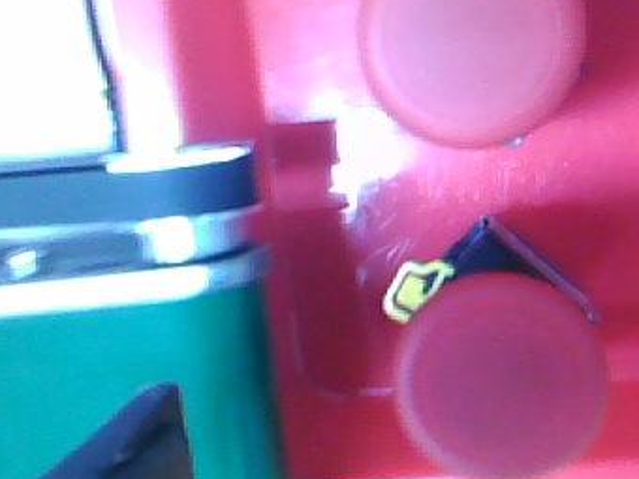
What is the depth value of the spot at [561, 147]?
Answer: 22.2 cm
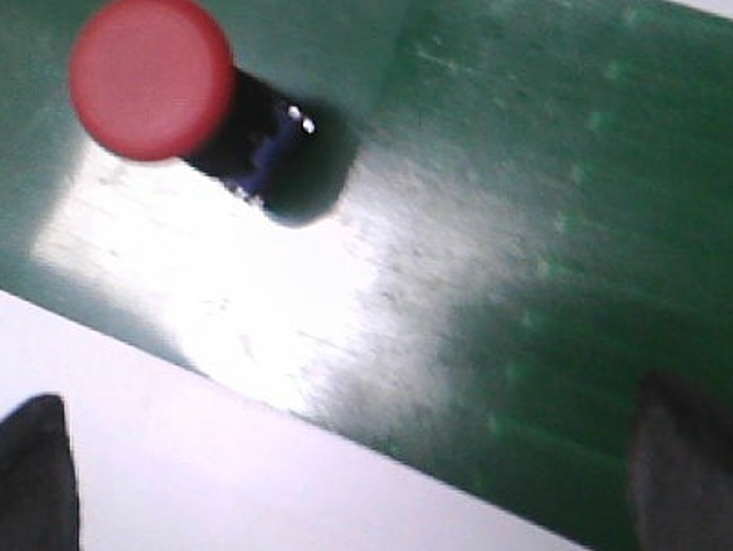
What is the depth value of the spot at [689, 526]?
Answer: 10.2 cm
